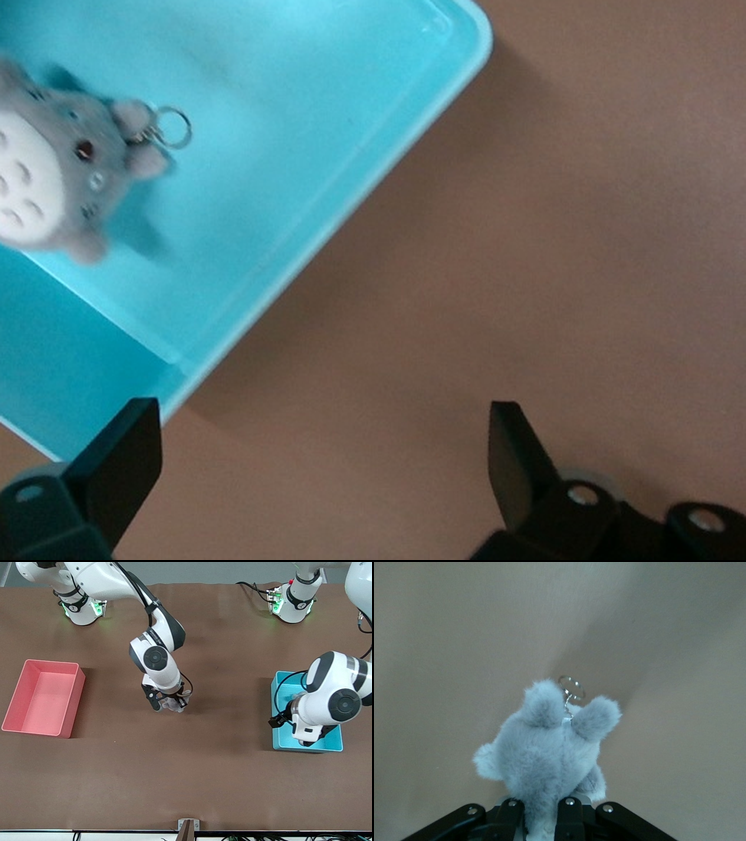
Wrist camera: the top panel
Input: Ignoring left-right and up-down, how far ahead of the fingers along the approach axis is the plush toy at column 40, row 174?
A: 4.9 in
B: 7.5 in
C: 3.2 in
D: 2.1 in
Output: A
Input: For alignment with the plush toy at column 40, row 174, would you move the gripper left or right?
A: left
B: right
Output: A
